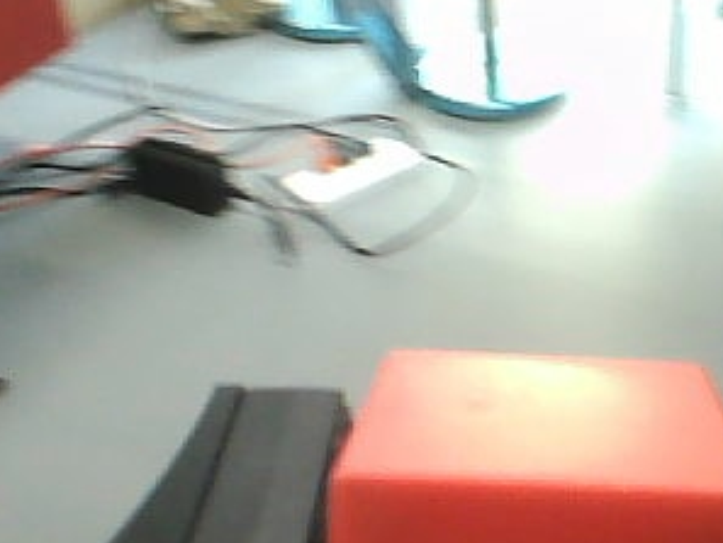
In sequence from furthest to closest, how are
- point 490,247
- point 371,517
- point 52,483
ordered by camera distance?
1. point 490,247
2. point 52,483
3. point 371,517

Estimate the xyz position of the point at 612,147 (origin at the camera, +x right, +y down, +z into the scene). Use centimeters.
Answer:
(41.0, -20.2, 194.5)

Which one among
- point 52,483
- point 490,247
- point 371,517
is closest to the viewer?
point 371,517

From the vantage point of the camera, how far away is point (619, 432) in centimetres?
9.4

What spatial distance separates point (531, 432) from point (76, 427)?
1502 mm

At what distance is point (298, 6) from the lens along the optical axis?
242.4 centimetres

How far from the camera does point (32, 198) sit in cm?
198.0

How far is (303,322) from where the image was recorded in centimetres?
165.7

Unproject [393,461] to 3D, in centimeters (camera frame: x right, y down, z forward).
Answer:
(0.2, 1.4, 9.1)

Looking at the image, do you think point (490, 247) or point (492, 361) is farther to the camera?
point (490, 247)

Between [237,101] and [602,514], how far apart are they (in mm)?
2114

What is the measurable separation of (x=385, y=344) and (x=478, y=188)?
15.09 inches

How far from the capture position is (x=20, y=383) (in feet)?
5.320

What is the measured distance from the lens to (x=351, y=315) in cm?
166.1

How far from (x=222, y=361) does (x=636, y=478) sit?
1.538 m

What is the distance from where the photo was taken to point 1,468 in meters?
1.502

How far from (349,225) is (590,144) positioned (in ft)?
1.428

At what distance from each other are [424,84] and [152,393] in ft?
2.624

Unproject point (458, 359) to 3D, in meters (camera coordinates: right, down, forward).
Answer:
(0.008, 0.008, 0.106)

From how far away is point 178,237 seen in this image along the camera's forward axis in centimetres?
184.3

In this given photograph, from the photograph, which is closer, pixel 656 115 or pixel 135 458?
pixel 135 458

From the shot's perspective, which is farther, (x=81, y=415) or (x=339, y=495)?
(x=81, y=415)

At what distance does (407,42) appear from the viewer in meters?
2.053
